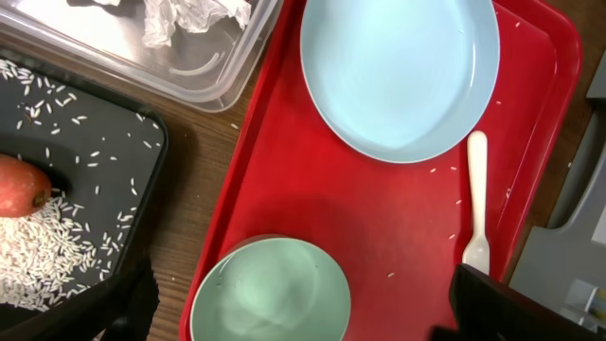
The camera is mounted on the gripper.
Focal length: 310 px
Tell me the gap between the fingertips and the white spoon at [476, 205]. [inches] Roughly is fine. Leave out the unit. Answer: 11
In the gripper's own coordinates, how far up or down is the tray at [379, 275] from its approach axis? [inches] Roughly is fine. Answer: down: 6
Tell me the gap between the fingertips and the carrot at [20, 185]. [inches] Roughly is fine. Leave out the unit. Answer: 8
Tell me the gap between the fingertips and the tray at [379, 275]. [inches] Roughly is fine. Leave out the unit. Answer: 9
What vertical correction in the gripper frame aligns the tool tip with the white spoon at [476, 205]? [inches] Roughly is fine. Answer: down: 4
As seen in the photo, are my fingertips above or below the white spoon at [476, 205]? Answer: below
